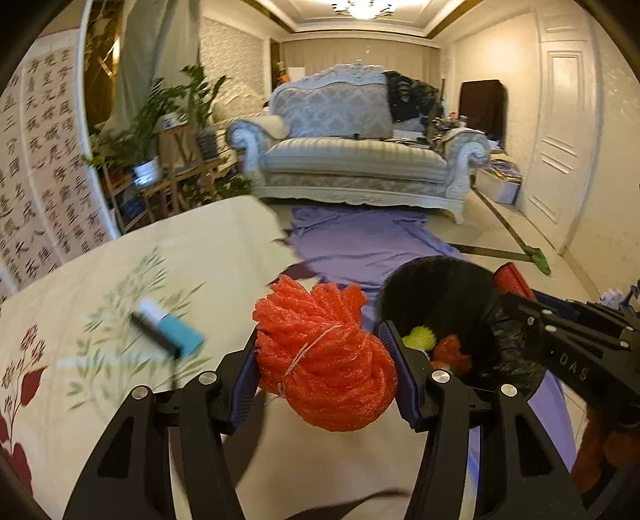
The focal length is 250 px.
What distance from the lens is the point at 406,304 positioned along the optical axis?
0.39 metres

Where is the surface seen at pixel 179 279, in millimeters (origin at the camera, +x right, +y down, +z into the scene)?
(-166, 12, 247)

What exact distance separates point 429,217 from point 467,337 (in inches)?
58.35

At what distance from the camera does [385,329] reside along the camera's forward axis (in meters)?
0.11

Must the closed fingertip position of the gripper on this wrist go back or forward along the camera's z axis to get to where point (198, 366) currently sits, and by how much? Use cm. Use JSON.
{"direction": "forward", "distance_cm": 3.6}

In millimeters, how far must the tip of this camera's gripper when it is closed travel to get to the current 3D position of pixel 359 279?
1050

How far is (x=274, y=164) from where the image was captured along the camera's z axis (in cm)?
157.5

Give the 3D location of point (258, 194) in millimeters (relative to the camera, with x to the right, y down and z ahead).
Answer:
(-489, -560, 1740)

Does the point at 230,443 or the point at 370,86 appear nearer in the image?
the point at 230,443

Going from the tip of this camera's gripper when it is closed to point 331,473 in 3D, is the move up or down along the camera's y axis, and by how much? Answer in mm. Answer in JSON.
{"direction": "down", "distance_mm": 88}

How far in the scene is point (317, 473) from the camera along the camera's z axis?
110mm

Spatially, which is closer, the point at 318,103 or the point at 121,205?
the point at 121,205

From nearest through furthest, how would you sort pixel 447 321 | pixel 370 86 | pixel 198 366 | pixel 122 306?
pixel 198 366
pixel 122 306
pixel 447 321
pixel 370 86

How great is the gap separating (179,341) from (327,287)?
150 mm

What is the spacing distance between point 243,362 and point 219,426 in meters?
0.03

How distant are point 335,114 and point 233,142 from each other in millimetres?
924

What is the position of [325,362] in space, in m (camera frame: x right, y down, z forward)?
(0.001, 0.034, 0.084)

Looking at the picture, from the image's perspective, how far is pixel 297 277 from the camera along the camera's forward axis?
24.7cm

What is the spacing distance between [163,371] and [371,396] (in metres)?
0.17

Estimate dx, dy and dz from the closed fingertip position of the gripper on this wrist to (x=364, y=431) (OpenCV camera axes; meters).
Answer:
(0.026, 0.069, 0.000)

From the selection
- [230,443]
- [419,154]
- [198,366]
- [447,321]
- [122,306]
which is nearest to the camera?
[230,443]

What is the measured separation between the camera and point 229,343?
0.607 feet

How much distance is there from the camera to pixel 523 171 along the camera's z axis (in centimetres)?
182.1

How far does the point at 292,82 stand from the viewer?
73.59 inches

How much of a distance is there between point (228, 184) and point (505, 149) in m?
3.09

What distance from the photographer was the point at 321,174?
1.59 meters

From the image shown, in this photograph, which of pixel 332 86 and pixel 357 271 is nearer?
pixel 357 271
